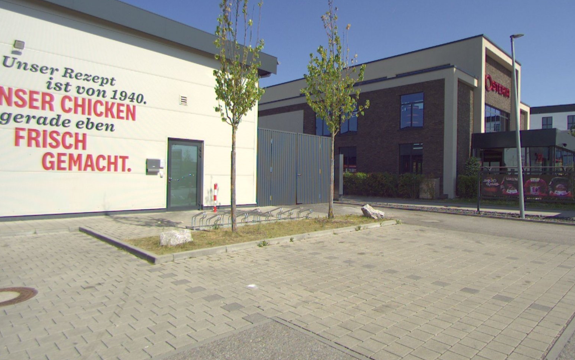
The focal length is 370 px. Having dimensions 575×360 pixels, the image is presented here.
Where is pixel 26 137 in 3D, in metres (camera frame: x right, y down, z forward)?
(-6.61, -1.03, 9.82)

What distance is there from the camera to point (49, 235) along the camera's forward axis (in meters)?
7.90

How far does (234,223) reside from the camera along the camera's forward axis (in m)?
9.23

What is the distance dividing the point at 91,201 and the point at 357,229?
7.50 m

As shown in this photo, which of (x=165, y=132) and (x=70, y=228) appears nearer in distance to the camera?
(x=70, y=228)

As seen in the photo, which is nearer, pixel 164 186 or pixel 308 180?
pixel 164 186

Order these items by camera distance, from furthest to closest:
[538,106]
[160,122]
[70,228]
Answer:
[538,106] → [160,122] → [70,228]

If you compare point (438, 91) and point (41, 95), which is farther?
point (438, 91)

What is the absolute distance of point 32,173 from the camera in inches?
391

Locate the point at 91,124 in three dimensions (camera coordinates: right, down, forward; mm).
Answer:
(-5513, -1521, 10785)

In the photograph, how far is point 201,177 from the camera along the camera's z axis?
13.2 meters

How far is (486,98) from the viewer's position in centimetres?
2423

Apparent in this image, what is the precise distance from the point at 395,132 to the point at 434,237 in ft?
50.1

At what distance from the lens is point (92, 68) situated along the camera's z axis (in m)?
10.8

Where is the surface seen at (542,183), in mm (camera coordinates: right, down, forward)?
(8927, 134, 12496)

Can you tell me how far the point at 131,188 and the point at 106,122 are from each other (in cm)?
199

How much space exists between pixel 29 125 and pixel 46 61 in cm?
169

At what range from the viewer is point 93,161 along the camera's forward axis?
10858 millimetres

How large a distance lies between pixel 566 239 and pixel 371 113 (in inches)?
650

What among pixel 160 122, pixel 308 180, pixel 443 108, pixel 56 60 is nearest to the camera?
pixel 56 60

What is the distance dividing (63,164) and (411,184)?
54.3ft

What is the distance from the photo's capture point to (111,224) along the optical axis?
9129 millimetres

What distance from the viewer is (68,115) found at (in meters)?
10.4
